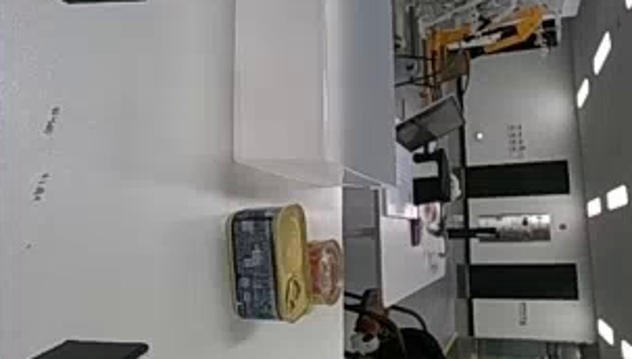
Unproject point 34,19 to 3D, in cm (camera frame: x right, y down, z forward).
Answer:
(-15.9, -9.1, 27.5)

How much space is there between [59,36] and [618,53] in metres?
6.877

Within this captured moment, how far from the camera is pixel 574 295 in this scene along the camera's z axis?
7.260m

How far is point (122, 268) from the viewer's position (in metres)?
0.321

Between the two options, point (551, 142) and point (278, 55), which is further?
point (551, 142)

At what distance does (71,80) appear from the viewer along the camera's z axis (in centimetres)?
29.5

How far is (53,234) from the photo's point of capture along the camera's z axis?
279mm

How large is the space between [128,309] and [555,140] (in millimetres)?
7829

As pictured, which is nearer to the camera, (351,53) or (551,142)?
(351,53)

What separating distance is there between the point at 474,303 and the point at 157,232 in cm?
818.4

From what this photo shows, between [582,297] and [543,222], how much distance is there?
1.477 m

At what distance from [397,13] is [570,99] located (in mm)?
4072

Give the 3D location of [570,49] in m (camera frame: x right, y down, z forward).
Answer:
(4.082, -2.099, 6.773)

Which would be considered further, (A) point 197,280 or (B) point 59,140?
(A) point 197,280

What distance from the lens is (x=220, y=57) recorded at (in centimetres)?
43.7

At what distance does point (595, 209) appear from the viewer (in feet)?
22.000

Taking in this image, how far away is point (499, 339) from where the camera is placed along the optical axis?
7.702 meters

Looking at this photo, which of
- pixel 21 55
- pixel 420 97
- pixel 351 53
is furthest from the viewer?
pixel 420 97

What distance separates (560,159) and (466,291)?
108.69 inches

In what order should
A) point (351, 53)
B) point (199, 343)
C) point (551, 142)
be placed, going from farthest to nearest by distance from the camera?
point (551, 142)
point (351, 53)
point (199, 343)

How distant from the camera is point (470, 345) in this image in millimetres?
7803

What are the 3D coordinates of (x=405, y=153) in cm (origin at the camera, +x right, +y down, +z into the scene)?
(32.2, -9.3, 158.9)

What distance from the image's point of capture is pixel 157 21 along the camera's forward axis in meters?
0.365
